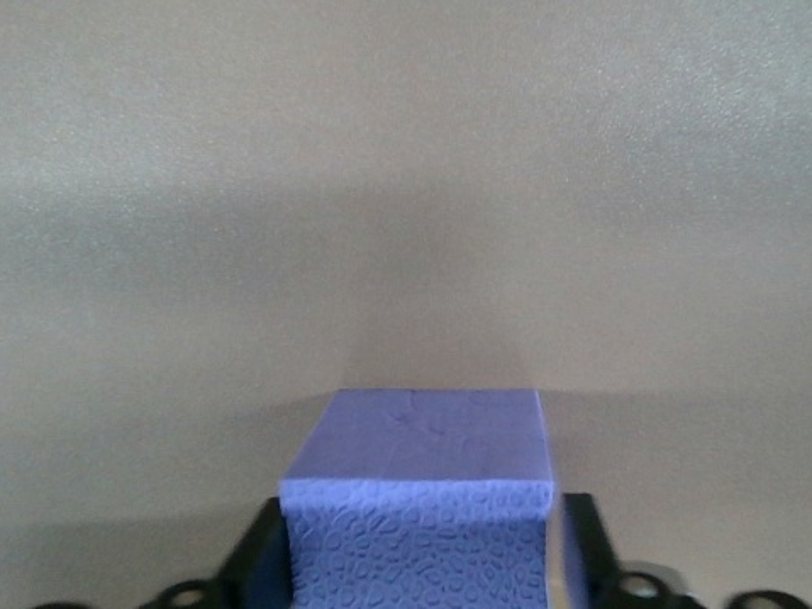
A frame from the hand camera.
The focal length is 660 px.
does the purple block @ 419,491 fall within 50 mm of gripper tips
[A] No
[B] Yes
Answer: B
